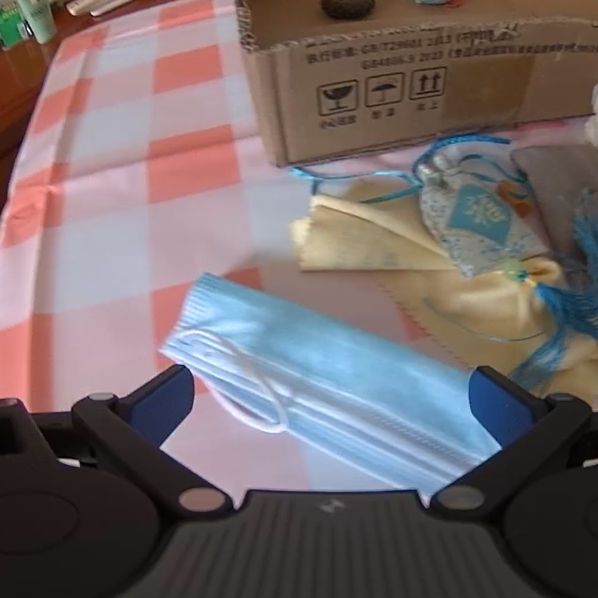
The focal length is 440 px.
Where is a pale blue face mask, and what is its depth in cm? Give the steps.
Pixel: (331, 377)
Endpoints: (313, 446), (360, 329)
Span in the image = sqrt((360 - 313)**2 + (446 - 329)**2) = 126 px
Physical span ~ 5.1 cm
Distance = focal length * physical span / span in the image = 440 * 5.1 / 126 = 17.8 cm
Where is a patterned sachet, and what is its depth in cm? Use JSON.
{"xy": [479, 223], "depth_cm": 18.6}
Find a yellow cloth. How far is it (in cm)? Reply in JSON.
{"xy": [378, 247], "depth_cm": 20.3}
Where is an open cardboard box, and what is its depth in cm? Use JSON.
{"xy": [432, 70], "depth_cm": 20.6}
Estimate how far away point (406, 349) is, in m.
0.171
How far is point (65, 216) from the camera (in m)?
0.227
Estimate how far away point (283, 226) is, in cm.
22.3
